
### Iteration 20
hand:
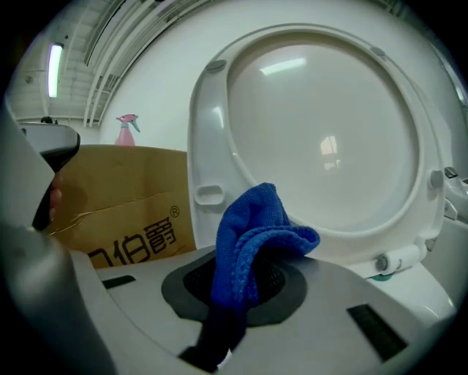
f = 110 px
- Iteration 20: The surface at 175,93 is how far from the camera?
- Approximately 51.9 centimeters
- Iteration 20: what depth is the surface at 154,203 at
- Approximately 24.9 centimeters

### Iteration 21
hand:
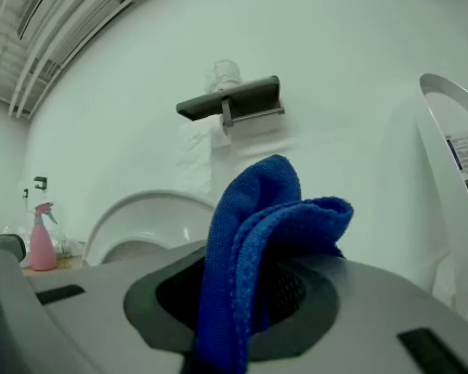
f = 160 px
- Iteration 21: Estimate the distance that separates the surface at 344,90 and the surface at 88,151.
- Approximately 122.6 centimeters

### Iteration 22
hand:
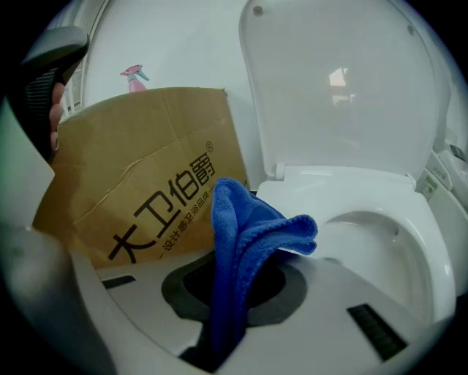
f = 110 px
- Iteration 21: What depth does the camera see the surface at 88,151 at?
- Approximately 73.0 centimeters
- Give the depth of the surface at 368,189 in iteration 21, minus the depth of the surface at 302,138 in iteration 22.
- 20.2 centimeters
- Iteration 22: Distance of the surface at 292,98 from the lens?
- Approximately 12.7 centimeters
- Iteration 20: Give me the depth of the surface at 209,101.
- Approximately 13.3 centimeters
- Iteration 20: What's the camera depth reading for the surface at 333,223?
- Approximately 9.2 centimeters
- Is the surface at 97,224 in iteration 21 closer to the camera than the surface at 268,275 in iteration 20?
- No
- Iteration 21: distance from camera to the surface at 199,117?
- Approximately 47.9 centimeters
